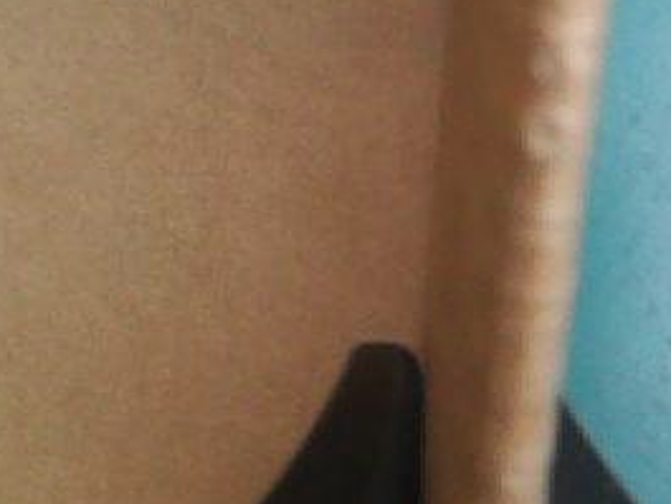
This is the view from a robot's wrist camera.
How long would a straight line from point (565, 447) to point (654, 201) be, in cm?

18.7 centimetres

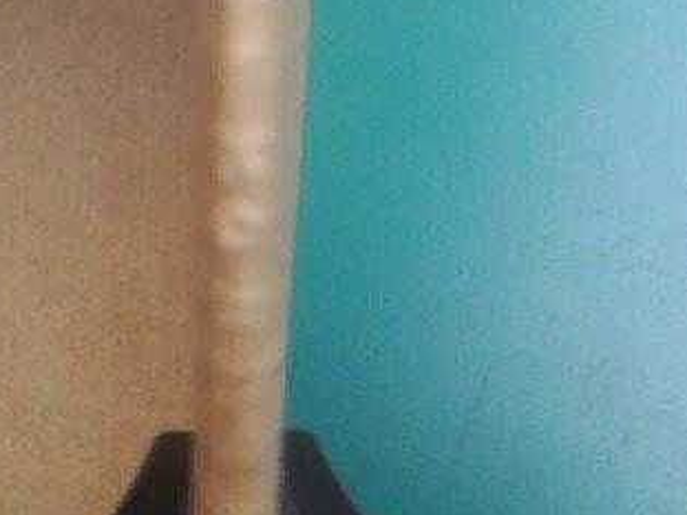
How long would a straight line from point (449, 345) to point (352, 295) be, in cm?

3.9 centimetres

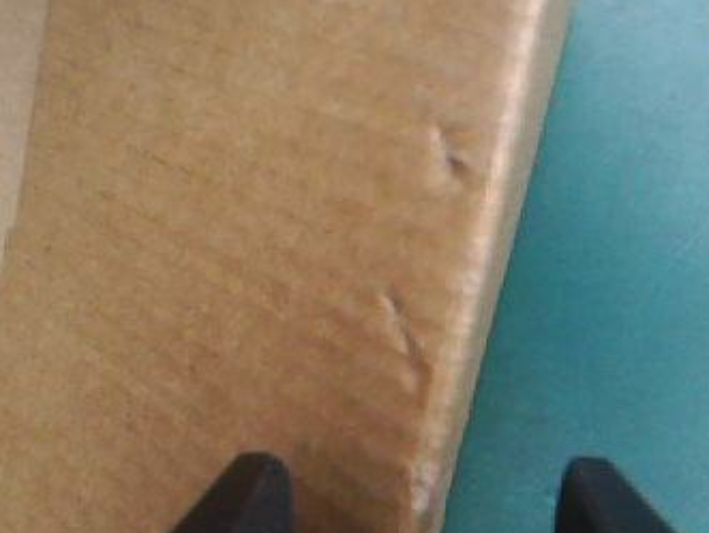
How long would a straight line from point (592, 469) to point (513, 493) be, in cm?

11.3 centimetres

